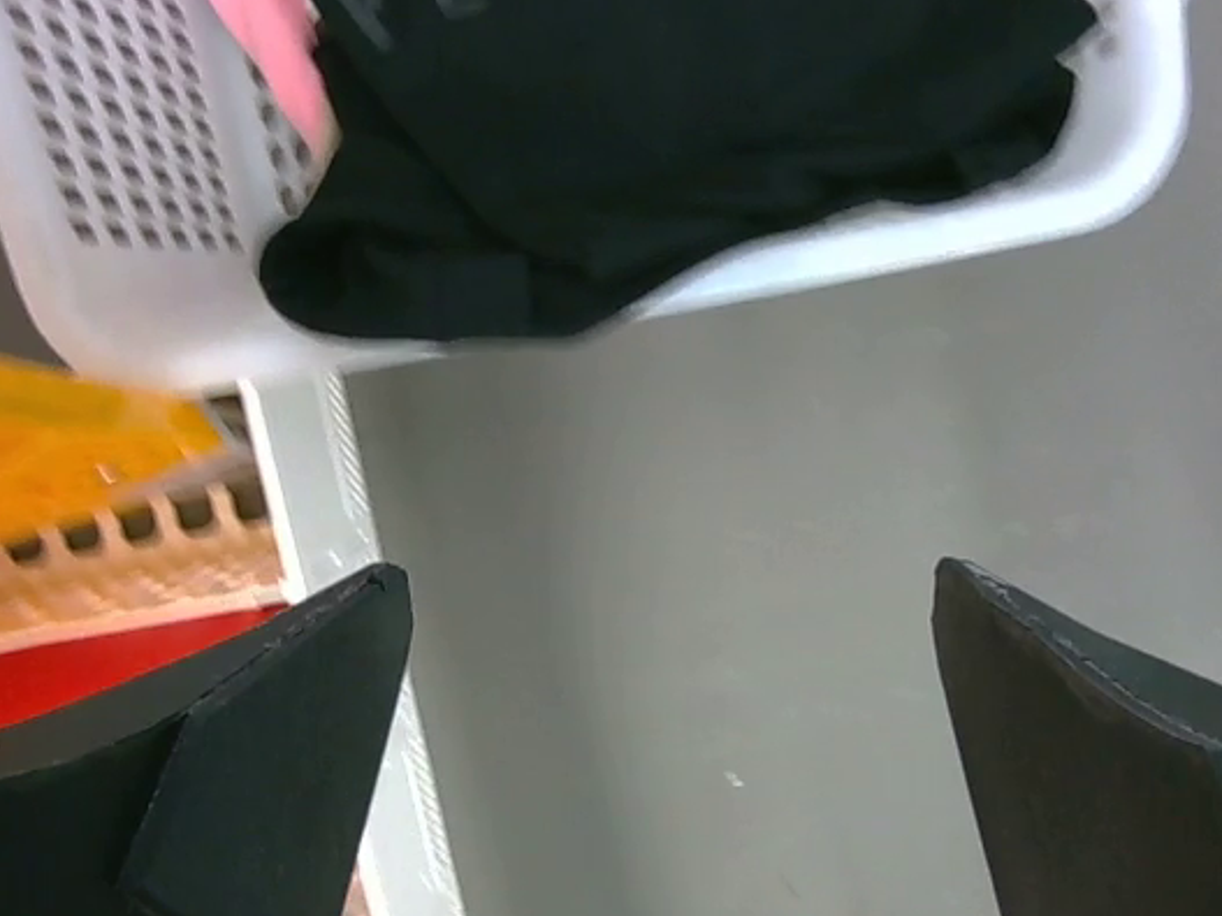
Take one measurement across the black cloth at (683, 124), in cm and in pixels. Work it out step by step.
Actual size: about 23.8 cm
Edges: (342, 124), (1063, 124)
Size in pixels = 1063 - 342 = 721 px
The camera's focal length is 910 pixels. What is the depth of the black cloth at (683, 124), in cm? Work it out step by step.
Depth = focal length * actual size / size in pixels = 910 * 23.8 / 721 = 30.0 cm
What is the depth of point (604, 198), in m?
0.295
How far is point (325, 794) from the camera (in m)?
0.114
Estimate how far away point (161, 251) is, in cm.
29.9
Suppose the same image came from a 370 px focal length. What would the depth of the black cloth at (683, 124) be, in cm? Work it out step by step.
Depth = focal length * actual size / size in pixels = 370 * 23.8 / 721 = 12.2 cm
